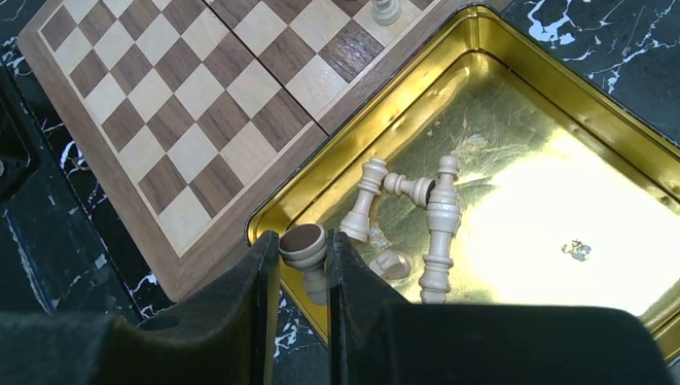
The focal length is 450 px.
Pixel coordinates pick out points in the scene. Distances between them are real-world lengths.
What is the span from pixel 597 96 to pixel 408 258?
0.402 ft

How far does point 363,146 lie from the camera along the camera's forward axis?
264 millimetres

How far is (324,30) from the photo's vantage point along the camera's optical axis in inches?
10.76

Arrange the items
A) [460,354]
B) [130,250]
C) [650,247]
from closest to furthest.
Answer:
[460,354] → [650,247] → [130,250]

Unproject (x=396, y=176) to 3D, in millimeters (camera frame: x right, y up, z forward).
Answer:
(32, 9, 255)

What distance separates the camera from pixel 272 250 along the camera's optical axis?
122 mm

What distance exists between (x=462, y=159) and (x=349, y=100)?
0.07 meters

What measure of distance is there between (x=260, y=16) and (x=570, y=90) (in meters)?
0.19

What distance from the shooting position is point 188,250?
0.911 feet

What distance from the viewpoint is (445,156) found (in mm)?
245

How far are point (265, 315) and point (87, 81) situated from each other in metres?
0.32

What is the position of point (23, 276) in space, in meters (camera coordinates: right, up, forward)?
(-0.259, -0.069, 0.354)

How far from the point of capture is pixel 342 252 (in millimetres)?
119

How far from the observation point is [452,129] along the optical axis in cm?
25.9

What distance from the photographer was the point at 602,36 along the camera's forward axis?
246mm

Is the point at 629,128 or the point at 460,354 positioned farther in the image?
the point at 629,128

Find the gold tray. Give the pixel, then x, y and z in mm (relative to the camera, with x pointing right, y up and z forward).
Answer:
(631, 245), at (142, -26, 221)

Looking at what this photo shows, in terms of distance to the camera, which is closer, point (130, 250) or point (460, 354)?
point (460, 354)
